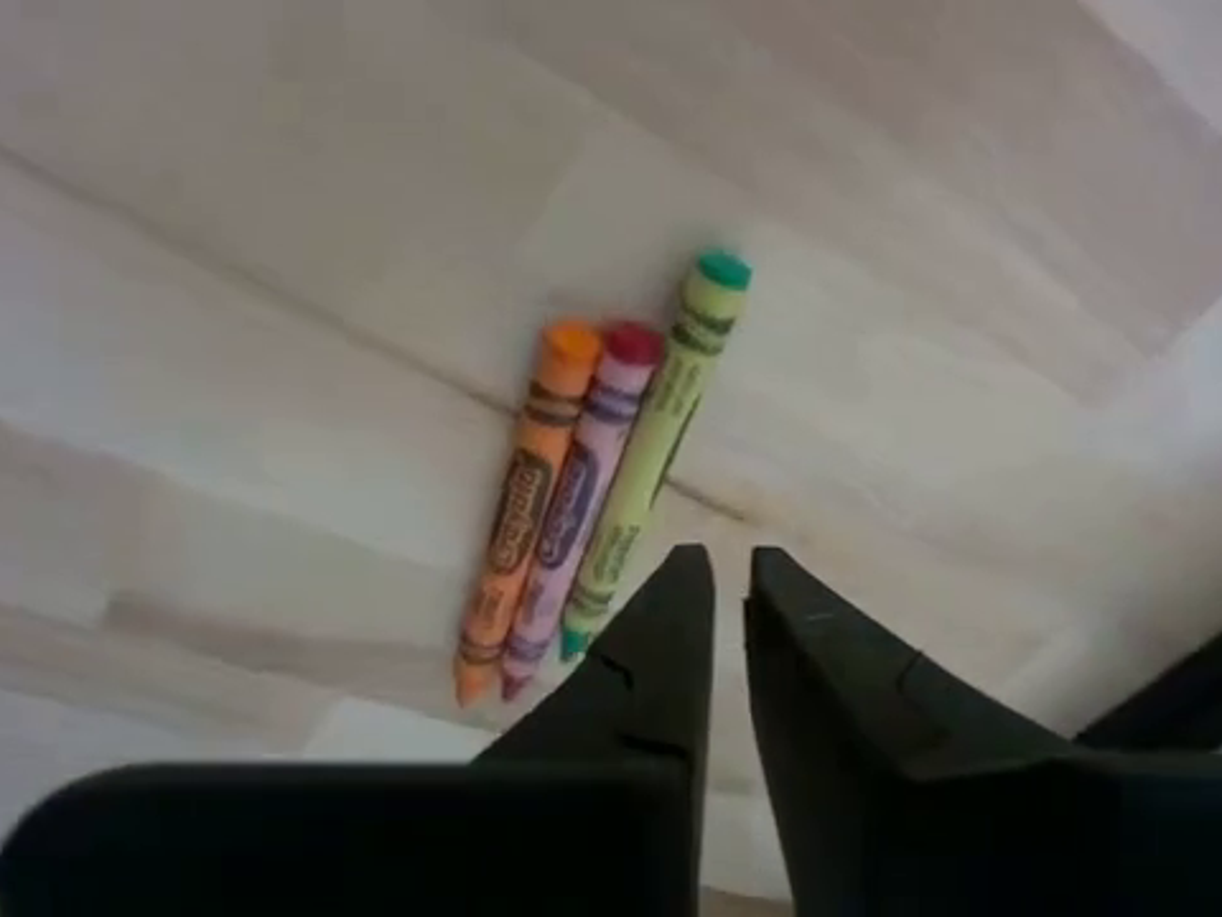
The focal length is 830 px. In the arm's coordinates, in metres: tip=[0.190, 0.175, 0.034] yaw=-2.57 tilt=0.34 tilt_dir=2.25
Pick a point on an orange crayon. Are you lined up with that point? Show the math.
Orange crayon: pixel (571, 342)
Spot straight below the gripper: (719, 408)
Error right in the picture ≈ -0.023 m
Error up in the picture ≈ 0.016 m
Picture right, in the arm's axes = (cos(yaw), sin(yaw)) = (cos(-2.57), sin(-2.57)) = (-0.841, -0.541)
Picture up, in the arm's axes = (-sin(yaw), cos(yaw)) = (0.541, -0.841)
Move = error right × picture right + error up × picture up = -0.023 × (-0.841, -0.541) + 0.016 × (0.541, -0.841) = (0.028, -0.001) m
Goal = tip + move = (0.190, 0.175) + (0.028, -0.001) = (0.218, 0.174) m
Distance to move = √(0.028² + (-0.001)²) = 0.028 m
Lined up (within 0.02 m)? 0.028 ≥ 0.02, so no
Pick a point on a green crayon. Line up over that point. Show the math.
Green crayon: pixel (716, 281)
Spot straight below the gripper: (719, 408)
Error right in the picture ≈ -0.001 m
Error up in the picture ≈ 0.026 m
Picture right, in the arm's axes = (cos(yaw), sin(yaw)) = (cos(-2.57), sin(-2.57)) = (-0.841, -0.541)
Picture up, in the arm's axes = (-sin(yaw), cos(yaw)) = (0.541, -0.841)
Move = error right × picture right + error up × picture up = -0.001 × (-0.841, -0.541) + 0.026 × (0.541, -0.841) = (0.015, -0.021) m
Goal = tip + move = (0.190, 0.175) + (0.015, -0.021) = (0.205, 0.154) m
Distance to move = √(0.015² + (-0.021)²) = 0.026 m
Lined up to begin with (within 0.02 m)? 0.026 ≥ 0.02, so no
